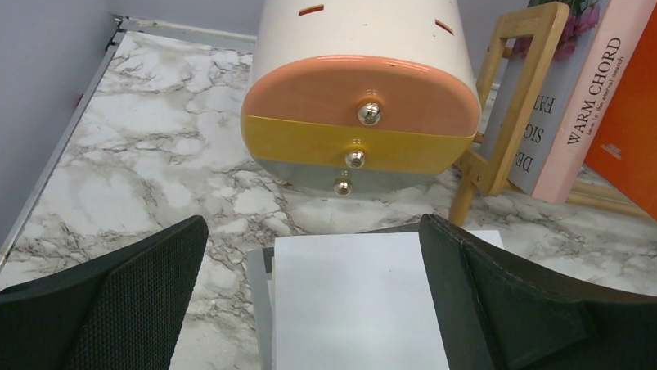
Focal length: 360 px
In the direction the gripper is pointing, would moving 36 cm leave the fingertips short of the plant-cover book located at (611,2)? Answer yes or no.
no
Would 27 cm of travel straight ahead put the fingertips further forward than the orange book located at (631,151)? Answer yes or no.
yes
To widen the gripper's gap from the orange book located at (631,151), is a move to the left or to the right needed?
left
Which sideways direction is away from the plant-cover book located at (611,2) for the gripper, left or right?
left
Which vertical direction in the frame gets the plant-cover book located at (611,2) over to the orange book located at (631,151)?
down
